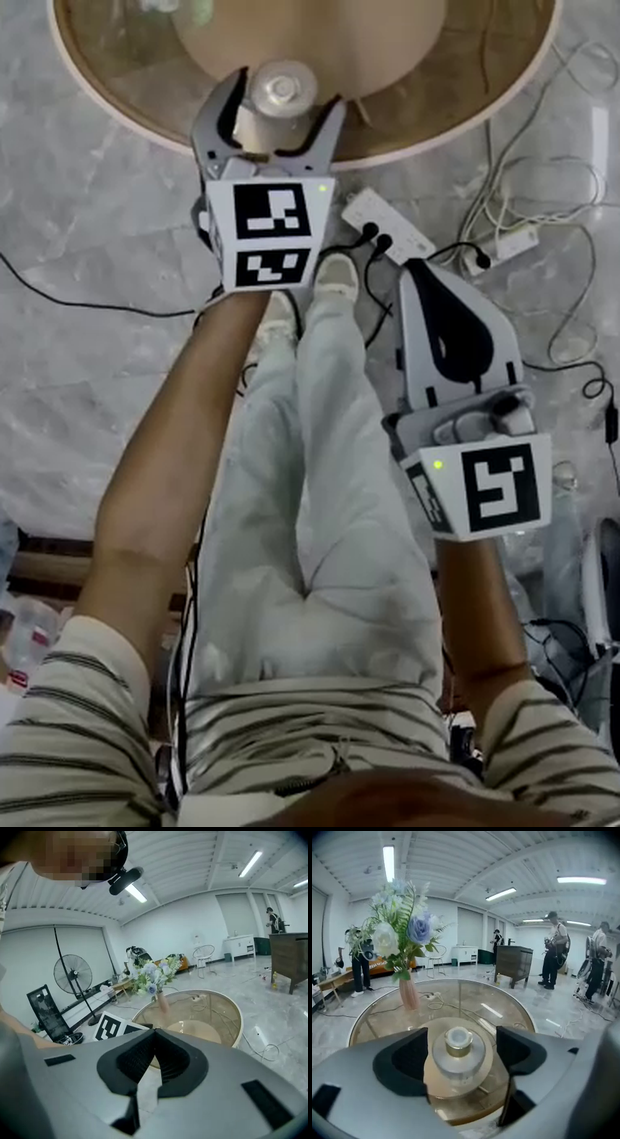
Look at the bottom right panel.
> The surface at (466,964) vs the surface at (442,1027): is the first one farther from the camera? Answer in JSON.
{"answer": true}
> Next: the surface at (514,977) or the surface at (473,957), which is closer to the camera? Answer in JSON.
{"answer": "surface at (514,977)"}
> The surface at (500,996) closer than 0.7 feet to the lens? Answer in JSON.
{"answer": false}
